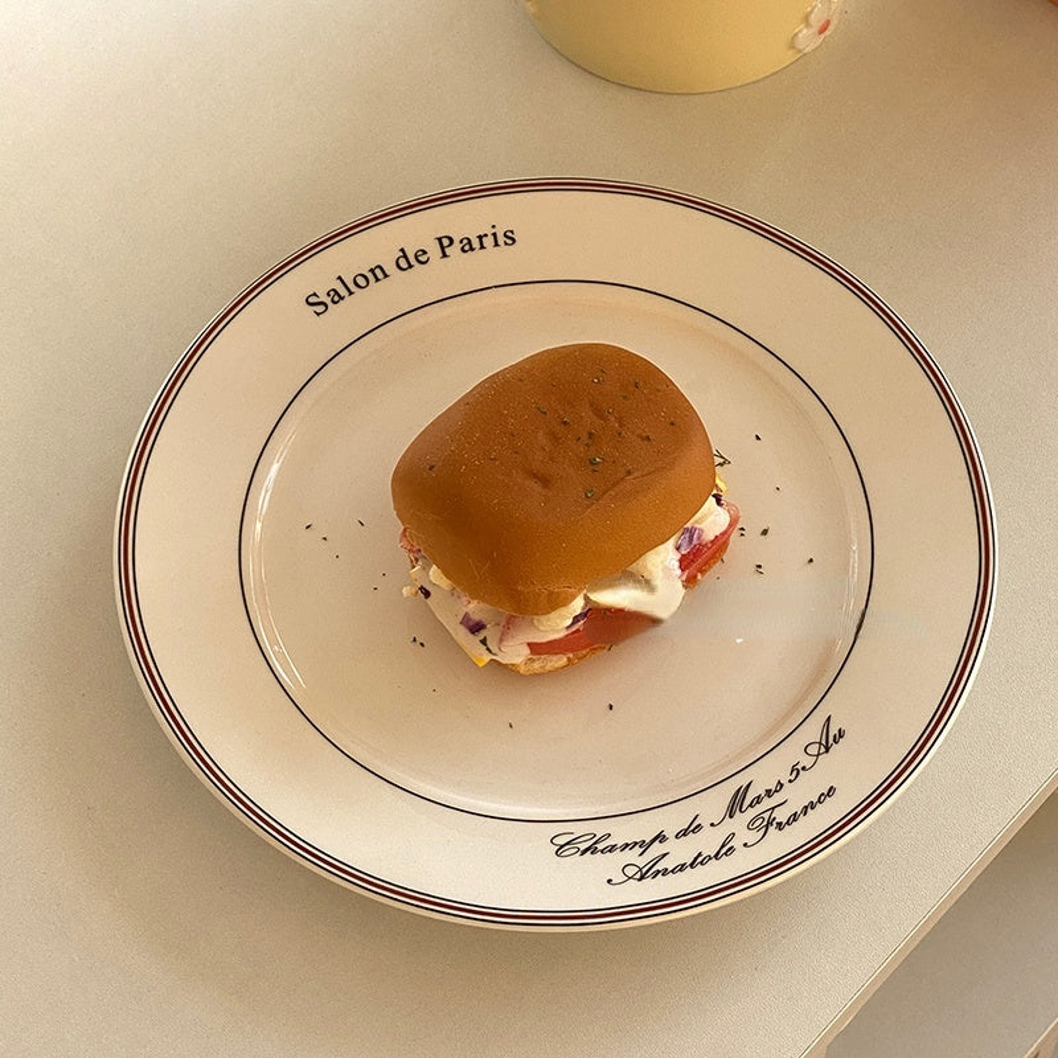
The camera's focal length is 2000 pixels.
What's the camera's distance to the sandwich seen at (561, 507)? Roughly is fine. about 0.44 m
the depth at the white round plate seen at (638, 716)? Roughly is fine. about 0.47 m
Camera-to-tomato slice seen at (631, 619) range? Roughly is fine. about 0.47 m
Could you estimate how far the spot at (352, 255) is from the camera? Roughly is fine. about 0.50 m
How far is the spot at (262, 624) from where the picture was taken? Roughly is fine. about 0.47 m
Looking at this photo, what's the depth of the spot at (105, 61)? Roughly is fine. about 0.57 m
